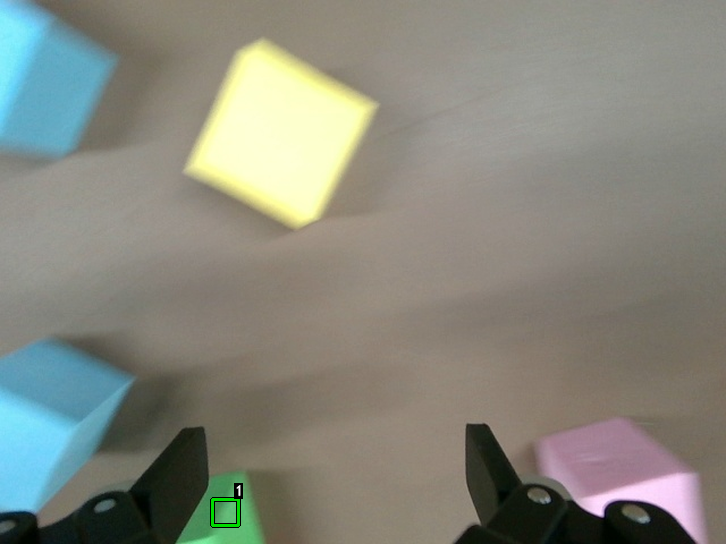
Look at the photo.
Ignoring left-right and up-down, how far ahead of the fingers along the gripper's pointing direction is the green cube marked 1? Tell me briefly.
The green cube marked 1: 0.082 m.
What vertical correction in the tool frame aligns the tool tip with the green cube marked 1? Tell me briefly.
0.090 m down in the tool frame.
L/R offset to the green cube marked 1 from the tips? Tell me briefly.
Probably 0.071 m to the left.
